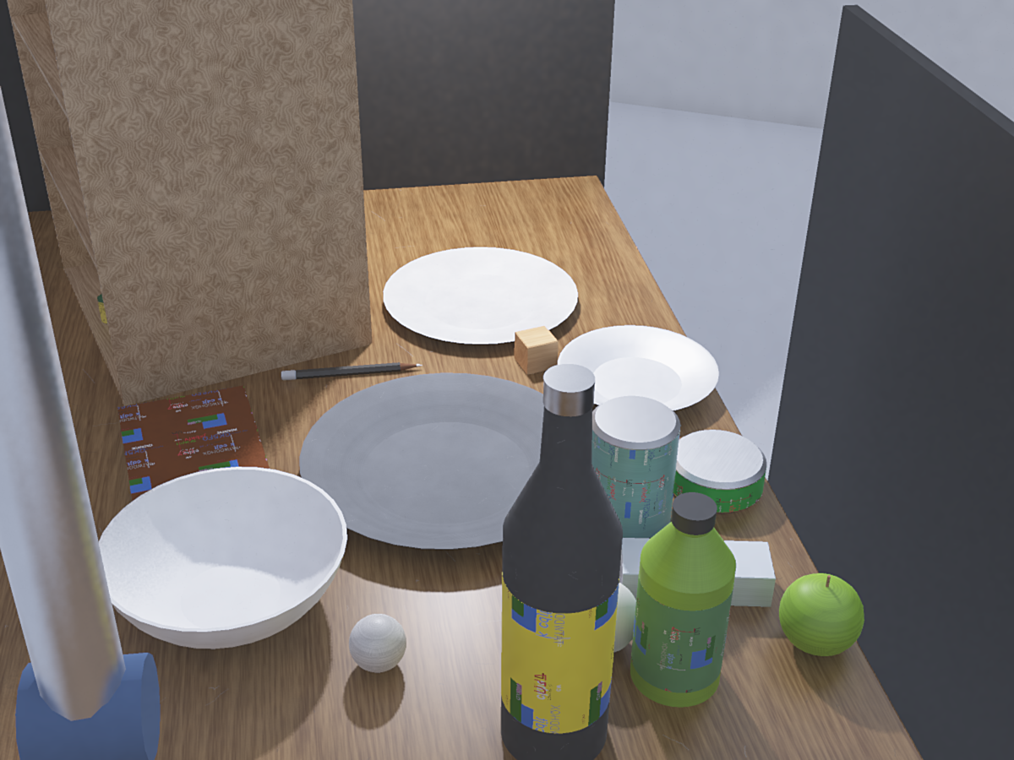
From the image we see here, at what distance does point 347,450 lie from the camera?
1.150 meters

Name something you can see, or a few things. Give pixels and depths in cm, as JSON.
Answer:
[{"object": "can", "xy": [636, 461], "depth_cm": 100.1}, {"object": "plate", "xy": [644, 365], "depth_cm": 128.6}]

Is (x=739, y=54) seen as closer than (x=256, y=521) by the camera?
No

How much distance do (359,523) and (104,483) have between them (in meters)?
0.250

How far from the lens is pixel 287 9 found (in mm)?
1098

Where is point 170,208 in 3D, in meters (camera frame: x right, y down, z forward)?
(-0.307, -0.157, 1.141)

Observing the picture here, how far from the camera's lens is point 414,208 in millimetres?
1596

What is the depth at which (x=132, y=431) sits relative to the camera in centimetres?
116.2

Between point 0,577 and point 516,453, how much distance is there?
0.454m

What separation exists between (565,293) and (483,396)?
22.6 cm

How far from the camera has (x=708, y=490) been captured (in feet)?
3.536

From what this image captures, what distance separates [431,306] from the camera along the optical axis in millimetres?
1382

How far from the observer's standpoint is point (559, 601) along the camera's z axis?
773 mm

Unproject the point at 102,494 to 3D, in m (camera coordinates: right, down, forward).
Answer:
(-0.358, 0.101, 1.109)

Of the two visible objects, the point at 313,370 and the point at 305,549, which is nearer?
the point at 305,549

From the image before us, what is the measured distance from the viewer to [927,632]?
1551 mm

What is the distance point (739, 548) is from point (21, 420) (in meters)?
0.629

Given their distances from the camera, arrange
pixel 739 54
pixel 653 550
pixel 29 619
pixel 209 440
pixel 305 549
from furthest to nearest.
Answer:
1. pixel 739 54
2. pixel 209 440
3. pixel 305 549
4. pixel 653 550
5. pixel 29 619
